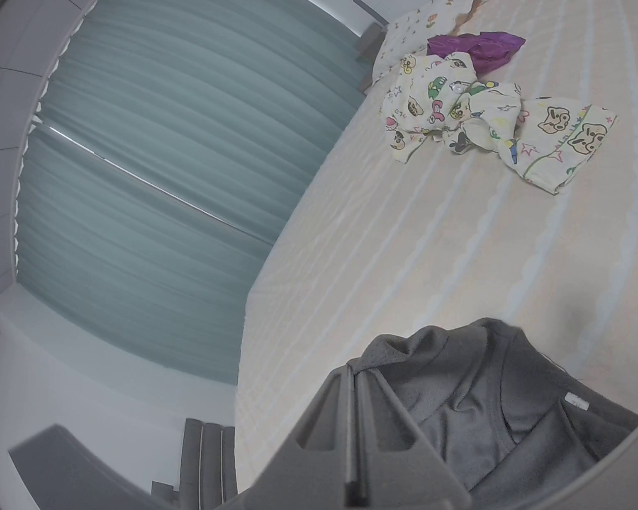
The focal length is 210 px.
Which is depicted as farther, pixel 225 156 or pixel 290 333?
pixel 225 156

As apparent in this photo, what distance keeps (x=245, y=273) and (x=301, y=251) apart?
1069 mm

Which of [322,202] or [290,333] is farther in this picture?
[322,202]

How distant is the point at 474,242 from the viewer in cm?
21.0

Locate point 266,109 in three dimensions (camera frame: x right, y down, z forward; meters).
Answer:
(-0.377, -0.966, 1.274)

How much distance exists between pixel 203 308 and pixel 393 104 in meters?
1.895

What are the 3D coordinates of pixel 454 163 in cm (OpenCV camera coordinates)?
(21.1, -14.8, 28.5)

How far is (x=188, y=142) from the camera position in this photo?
4.057 feet

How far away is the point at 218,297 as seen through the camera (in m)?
1.697

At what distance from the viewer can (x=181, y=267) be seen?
60.68 inches

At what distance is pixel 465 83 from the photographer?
220 mm

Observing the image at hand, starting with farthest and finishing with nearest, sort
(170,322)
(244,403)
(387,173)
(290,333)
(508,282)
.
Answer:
(170,322) > (244,403) > (290,333) > (387,173) > (508,282)

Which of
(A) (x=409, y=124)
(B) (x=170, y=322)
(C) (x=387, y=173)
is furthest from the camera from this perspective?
(B) (x=170, y=322)

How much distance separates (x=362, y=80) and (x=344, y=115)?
317 millimetres

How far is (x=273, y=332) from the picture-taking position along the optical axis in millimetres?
665

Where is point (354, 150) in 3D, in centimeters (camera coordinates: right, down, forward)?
(12.8, -39.5, 75.4)

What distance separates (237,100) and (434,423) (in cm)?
170.3

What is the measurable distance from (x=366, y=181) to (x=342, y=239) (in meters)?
0.174

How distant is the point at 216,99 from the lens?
116.9 cm

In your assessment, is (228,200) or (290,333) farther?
(228,200)

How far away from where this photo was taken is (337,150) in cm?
100.1

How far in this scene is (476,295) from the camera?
0.604ft

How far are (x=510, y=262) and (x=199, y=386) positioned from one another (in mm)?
2538
